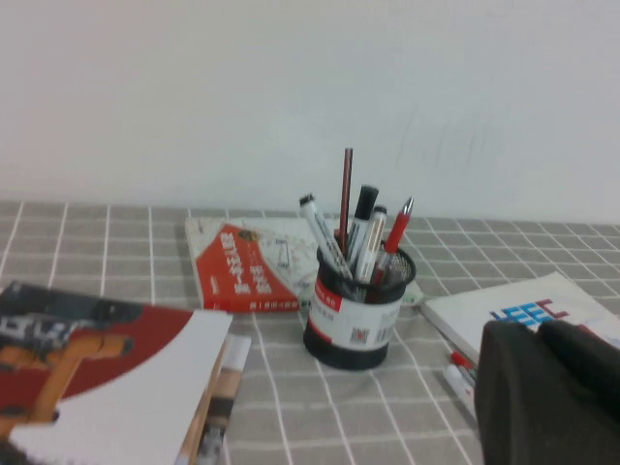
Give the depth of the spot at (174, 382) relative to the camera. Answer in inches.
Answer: 18.1
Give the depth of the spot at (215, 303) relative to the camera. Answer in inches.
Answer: 21.9
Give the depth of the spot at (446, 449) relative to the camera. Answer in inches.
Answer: 18.3
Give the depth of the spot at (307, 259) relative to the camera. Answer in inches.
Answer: 25.3
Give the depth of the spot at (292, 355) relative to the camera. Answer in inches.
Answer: 21.0
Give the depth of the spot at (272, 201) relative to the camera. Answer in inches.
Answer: 30.6
